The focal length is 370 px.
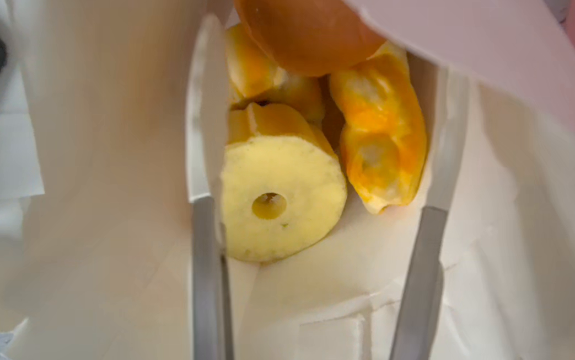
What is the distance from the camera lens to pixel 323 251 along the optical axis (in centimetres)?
20.2

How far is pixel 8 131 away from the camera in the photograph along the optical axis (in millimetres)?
135

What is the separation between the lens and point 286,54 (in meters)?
0.158

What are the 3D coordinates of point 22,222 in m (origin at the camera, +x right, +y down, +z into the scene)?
(-0.104, 0.017, 0.149)

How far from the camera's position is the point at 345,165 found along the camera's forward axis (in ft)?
0.617

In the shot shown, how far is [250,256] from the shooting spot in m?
0.208

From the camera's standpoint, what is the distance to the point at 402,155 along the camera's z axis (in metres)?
0.174

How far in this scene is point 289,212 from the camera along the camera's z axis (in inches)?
7.71

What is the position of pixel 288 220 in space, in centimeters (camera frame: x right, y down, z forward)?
(0.1, 2.1, 19.9)

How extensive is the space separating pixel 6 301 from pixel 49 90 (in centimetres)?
8.1

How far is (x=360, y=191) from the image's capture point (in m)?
0.182

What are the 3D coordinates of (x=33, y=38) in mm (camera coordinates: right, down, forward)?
(-80, -41, 126)

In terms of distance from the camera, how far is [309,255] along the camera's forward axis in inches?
8.08

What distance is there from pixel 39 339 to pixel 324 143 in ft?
0.489
